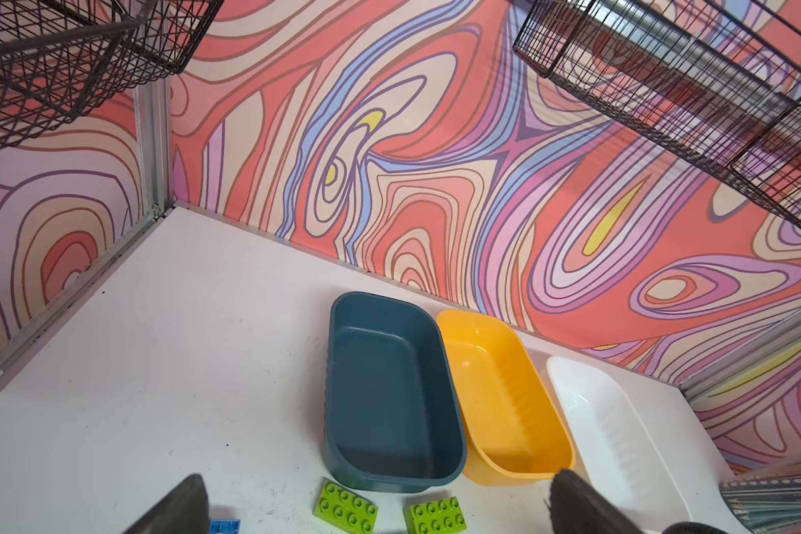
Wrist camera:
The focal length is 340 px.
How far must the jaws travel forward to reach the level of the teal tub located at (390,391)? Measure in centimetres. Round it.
31 cm
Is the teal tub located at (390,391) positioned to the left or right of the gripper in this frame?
right
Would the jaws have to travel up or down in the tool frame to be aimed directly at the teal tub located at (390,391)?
down
